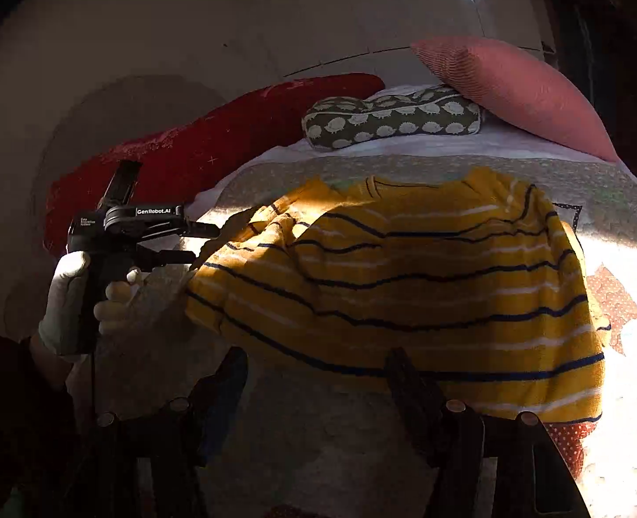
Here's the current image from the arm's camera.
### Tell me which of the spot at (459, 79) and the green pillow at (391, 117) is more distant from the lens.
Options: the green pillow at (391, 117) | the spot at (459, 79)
the green pillow at (391, 117)

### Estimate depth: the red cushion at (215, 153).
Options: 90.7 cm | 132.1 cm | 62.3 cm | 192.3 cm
62.3 cm

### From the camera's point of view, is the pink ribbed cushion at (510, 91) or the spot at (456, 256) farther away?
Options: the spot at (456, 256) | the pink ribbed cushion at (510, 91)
the pink ribbed cushion at (510, 91)

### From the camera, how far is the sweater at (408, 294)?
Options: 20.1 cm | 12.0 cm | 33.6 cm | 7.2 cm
20.1 cm

